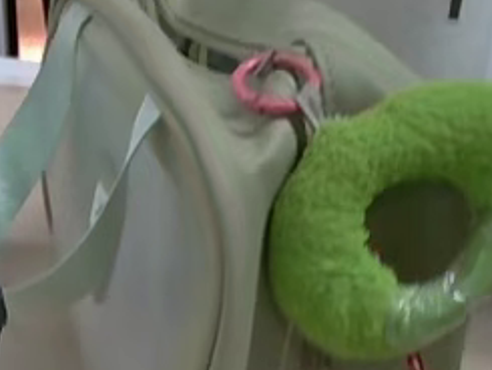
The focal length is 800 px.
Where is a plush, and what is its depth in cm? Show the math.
Position in the image: (474, 137)
Opposite edges: (333, 121), (485, 294)
Size in the image = √((485 − 333)² + (294 − 121)²) = 230 px
Physical size ≈ 5.8 cm
Distance from the camera = focal length × physical size ÷ size in the image = 800 × 5.8 ÷ 230 = 20.2 cm
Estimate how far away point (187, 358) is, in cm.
20.8
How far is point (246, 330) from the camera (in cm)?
20.5
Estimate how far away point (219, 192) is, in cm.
19.4
